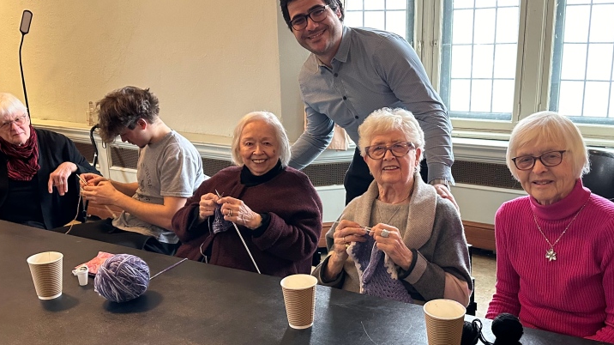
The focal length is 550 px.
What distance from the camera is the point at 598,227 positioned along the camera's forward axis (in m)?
1.35

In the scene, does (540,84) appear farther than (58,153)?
Yes

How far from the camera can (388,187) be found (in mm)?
1733

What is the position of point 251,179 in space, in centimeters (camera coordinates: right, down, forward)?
(-21, 3, 208)

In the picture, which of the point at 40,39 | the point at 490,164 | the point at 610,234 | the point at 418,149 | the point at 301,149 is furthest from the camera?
the point at 40,39

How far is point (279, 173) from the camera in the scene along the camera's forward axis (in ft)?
6.75

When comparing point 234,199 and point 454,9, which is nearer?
point 234,199

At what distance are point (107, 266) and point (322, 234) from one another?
2622 millimetres

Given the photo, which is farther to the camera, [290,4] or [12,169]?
[12,169]

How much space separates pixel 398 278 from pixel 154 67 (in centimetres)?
335

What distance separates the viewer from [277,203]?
200cm

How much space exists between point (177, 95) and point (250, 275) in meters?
2.92

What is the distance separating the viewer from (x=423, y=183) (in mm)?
1730

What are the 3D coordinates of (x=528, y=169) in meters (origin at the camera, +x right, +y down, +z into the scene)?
(0.60, -0.01, 1.44)

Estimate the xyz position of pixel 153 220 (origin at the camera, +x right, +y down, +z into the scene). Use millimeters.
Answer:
(-658, 206, 2402)

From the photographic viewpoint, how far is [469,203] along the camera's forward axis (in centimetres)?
382

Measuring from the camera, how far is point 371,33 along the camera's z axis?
217 cm

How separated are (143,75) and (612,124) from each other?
352cm

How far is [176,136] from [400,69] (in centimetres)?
105

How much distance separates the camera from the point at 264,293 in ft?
5.00

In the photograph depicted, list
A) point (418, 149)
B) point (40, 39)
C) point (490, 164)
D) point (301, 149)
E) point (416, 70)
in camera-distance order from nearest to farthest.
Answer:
point (418, 149)
point (416, 70)
point (301, 149)
point (490, 164)
point (40, 39)

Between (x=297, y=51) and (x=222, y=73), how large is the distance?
2.03 feet

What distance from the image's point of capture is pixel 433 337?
1.11 meters
